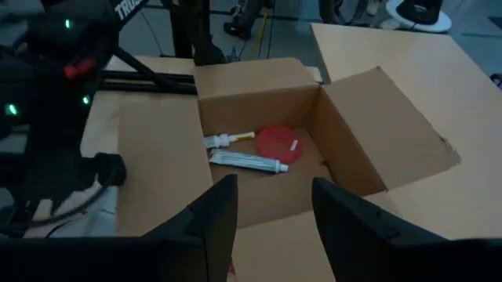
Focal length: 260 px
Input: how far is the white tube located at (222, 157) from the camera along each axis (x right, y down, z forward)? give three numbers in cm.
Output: (-7.8, 3.6, 65.3)
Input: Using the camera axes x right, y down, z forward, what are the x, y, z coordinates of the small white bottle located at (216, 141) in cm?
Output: (-9.5, -0.4, 67.5)
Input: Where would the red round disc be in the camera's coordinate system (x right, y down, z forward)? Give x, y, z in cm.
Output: (7.1, 0.6, 68.5)
